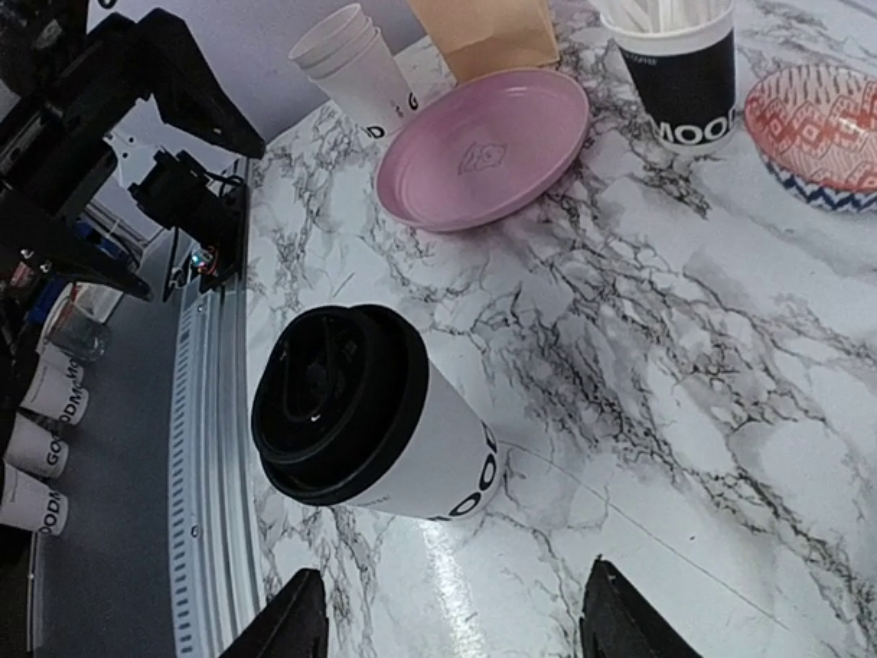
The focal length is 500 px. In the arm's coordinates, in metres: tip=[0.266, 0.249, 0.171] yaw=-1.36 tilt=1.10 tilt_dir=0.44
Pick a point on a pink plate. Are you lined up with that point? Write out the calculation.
Pink plate: at (492, 145)
Going straight down, the gripper lands at: (590, 614)
Offset right in the image ≈ -0.021 m
Offset up in the image ≈ 0.366 m
Image right, in the arm's axes = (cos(yaw), sin(yaw)) = (cos(-1.36), sin(-1.36)) = (0.209, -0.978)
Image up, in the arm's axes = (-sin(yaw), cos(yaw)) = (0.978, 0.209)
Move = offset right × image right + offset up × image up = -0.021 × (0.209, -0.978) + 0.366 × (0.978, 0.209) = (0.354, 0.097) m
Target = tip + move = (0.266, 0.249) + (0.354, 0.097) = (0.620, 0.346) m
Distance to move = √(0.354² + 0.097²) = 0.367 m
Lined up (within 0.02 m)? 0.367 ≥ 0.02, so no
